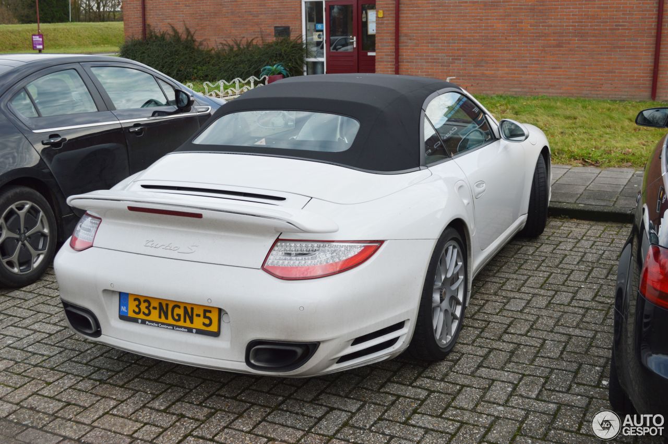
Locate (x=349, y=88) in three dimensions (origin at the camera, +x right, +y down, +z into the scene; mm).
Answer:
(92, -802, 4156)

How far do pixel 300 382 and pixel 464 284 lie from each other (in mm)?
1104

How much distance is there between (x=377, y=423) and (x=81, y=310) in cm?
154

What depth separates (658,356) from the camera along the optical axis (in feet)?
8.11

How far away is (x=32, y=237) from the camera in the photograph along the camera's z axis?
16.7ft

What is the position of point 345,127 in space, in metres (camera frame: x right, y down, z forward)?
(0.07, -0.52, 3.84)

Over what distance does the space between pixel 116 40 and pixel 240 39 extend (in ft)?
127

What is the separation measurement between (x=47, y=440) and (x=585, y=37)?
1407 centimetres

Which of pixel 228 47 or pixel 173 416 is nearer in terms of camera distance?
pixel 173 416

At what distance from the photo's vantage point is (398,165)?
3725 mm

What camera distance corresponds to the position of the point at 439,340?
367cm

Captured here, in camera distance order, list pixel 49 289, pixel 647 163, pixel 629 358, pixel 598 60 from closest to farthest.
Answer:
pixel 629 358 < pixel 647 163 < pixel 49 289 < pixel 598 60

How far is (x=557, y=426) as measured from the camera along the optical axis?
3.09 meters

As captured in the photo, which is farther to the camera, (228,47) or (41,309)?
(228,47)

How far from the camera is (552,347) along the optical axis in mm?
3910

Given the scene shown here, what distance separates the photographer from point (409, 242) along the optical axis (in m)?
3.33

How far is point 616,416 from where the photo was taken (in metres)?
3.15

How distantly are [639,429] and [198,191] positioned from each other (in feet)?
7.49

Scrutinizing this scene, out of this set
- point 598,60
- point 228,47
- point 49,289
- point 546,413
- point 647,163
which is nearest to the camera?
point 546,413

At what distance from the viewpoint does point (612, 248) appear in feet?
18.7

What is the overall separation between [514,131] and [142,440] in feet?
11.2

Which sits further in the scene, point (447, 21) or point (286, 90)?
point (447, 21)

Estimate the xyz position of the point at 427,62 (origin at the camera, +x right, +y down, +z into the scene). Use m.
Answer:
(2.21, -3.77, 16.41)
